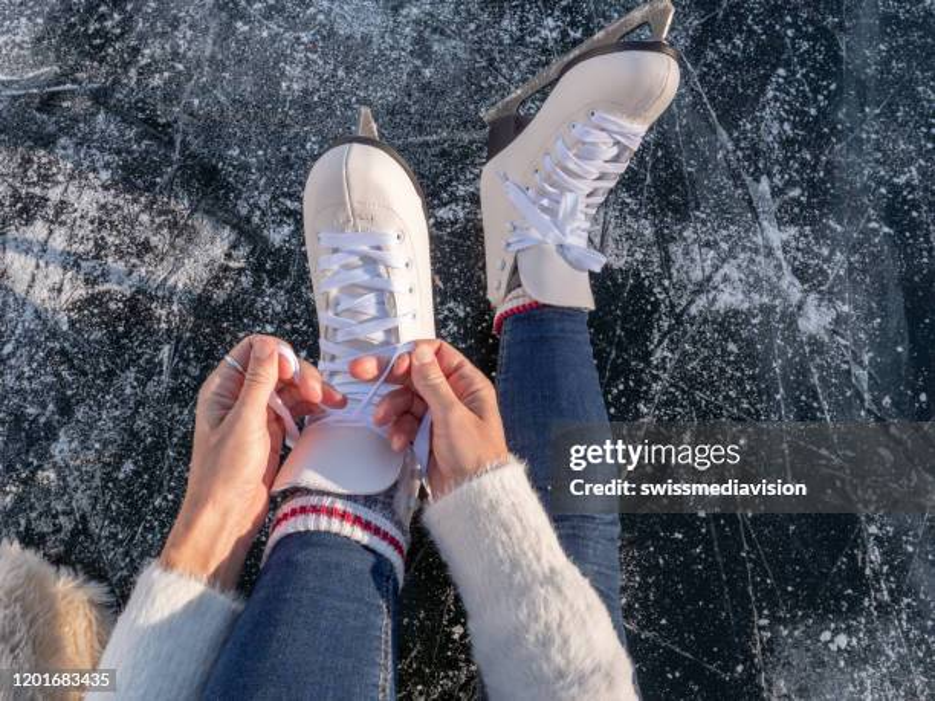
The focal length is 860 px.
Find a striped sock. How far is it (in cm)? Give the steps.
Location: (342, 524)
Endpoints: (277, 509), (408, 538)
Size in pixels = sqrt((408 - 277)^2 + (538 - 509)^2) = 134 px
Physical size ≈ 9.0 cm
Depth = focal length * physical size / size in pixels = 860 * 9.0 / 134 = 57.8 cm
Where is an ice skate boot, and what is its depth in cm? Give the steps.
Location: (359, 304)
Endpoints: (344, 494), (368, 112)
Size in pixels = sqrt((368 - 344)^2 + (494 - 112)^2) = 383 px
Physical size ≈ 30.6 cm
Depth = focal length * physical size / size in pixels = 860 * 30.6 / 383 = 68.7 cm
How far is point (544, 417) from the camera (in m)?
0.650
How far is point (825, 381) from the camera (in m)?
0.766
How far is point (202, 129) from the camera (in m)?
0.776
